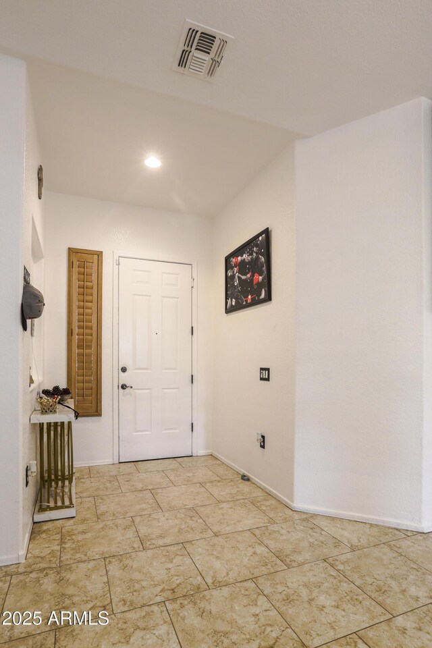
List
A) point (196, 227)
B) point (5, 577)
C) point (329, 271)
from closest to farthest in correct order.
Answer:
point (5, 577) < point (329, 271) < point (196, 227)

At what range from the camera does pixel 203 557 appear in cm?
218

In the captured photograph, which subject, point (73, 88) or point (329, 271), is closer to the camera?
point (73, 88)

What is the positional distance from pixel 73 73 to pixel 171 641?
2.88m

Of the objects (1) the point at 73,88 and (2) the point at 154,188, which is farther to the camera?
(2) the point at 154,188

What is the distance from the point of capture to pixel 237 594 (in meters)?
1.84

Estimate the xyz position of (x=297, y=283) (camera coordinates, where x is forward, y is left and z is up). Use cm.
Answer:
(289, -61, 31)

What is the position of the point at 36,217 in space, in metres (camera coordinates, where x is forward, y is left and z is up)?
(2.92, 1.36, 0.81)

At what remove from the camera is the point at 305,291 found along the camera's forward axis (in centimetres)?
287

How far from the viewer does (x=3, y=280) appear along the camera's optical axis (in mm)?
2113

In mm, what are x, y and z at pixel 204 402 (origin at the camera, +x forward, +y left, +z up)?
(4434, 136, -904)

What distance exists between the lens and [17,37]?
2006 mm

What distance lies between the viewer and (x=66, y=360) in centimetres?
383

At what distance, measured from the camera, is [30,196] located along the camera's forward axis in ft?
8.16

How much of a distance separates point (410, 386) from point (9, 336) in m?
2.44

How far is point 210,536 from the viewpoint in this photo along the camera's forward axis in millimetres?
2418

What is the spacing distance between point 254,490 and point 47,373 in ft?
7.31

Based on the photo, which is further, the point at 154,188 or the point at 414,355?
the point at 154,188

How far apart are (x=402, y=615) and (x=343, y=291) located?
1849mm

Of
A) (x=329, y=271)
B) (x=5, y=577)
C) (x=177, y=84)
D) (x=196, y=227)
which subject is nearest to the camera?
(x=5, y=577)

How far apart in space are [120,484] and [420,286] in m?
2.85

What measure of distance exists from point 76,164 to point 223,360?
2361mm

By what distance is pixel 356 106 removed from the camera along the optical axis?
2.59 m
